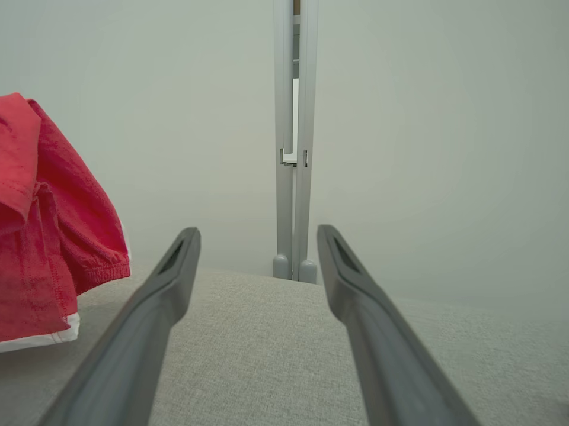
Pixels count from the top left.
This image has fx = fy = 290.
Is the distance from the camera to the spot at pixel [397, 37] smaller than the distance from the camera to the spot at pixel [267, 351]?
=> no
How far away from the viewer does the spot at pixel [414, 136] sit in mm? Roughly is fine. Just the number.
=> 578
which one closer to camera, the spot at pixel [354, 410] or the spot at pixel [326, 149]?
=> spot at pixel [354, 410]
